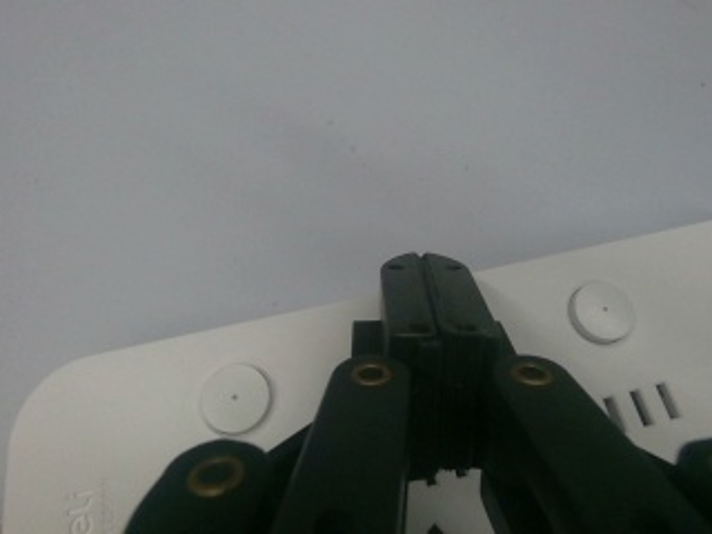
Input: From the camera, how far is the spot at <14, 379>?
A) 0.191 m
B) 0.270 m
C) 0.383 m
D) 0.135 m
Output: D)
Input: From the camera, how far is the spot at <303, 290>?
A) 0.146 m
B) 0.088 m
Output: A)
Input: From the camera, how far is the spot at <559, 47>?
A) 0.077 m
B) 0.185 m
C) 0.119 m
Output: B)
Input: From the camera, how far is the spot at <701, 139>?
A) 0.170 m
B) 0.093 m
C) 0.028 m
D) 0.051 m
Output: A)
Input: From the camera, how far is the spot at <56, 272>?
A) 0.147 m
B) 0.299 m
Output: A)
